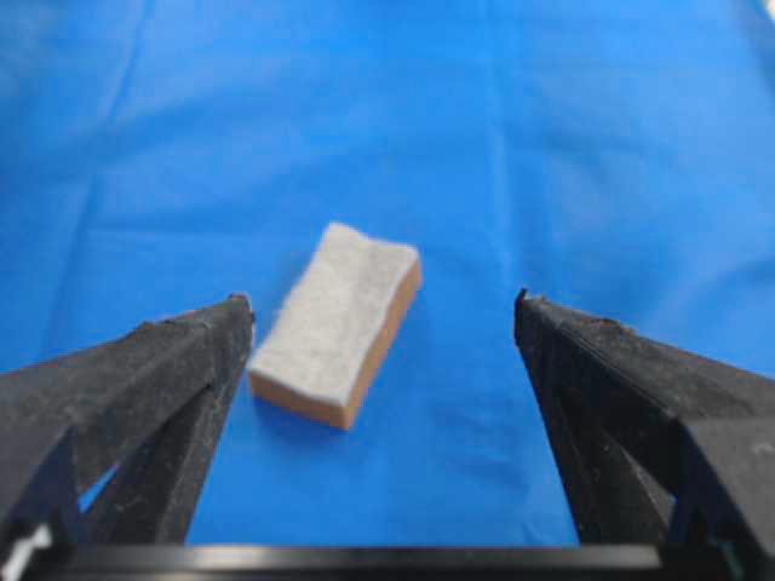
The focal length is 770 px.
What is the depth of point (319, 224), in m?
0.483
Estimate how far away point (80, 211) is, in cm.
48.6
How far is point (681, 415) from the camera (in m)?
0.094
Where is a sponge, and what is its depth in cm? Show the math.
Position in the image: (336, 322)
Edge pixels: (292, 411), (376, 239)
Size in the image = √((376 - 292)² + (411 - 239)²) = 191 px
Real size ≈ 10.8 cm
Distance from the camera = focal length × real size / size in the image = 770 × 10.8 / 191 = 43.5 cm
